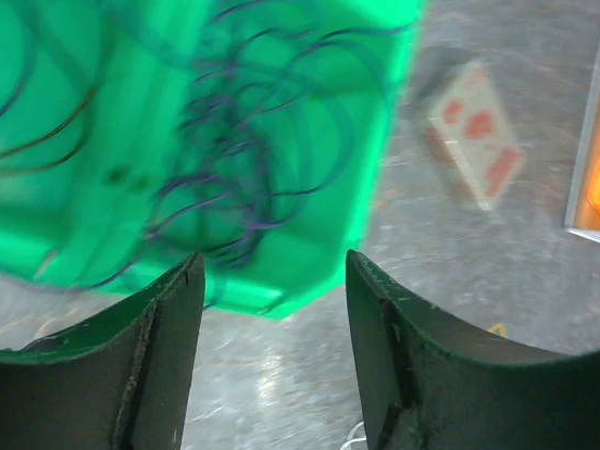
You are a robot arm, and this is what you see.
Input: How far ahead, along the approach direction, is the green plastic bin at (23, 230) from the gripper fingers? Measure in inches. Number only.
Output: 1.1
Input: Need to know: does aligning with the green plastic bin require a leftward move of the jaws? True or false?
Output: True
